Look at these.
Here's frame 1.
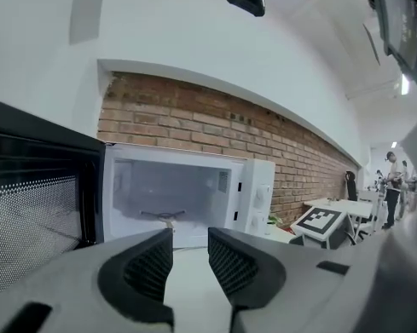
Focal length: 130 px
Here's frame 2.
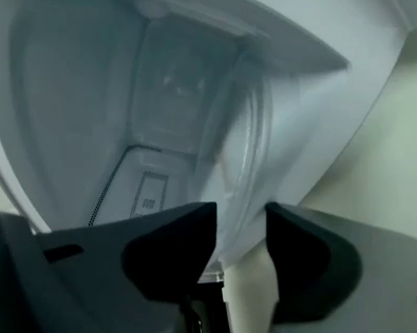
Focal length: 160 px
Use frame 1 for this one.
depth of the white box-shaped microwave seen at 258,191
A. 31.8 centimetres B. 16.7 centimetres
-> A
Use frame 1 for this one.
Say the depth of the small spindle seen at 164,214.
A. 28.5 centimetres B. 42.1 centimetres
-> B
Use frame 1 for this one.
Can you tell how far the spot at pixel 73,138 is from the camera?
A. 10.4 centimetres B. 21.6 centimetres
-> A
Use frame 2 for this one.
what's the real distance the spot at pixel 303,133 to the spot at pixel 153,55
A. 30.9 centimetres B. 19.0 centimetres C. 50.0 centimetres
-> A
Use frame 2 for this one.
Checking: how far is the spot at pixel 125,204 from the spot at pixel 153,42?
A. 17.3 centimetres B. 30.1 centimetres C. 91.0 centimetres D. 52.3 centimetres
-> B
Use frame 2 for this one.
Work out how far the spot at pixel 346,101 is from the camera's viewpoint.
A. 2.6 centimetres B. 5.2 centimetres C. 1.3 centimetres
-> B
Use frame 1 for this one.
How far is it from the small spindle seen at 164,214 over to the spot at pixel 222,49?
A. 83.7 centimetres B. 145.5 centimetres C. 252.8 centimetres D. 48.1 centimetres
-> A
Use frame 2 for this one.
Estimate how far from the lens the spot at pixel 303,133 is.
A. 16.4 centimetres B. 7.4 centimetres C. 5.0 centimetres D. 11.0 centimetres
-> B
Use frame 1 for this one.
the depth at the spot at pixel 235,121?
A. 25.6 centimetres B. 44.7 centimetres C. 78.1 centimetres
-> C
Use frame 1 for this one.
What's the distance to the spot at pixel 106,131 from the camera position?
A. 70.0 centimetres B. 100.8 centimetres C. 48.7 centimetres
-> C
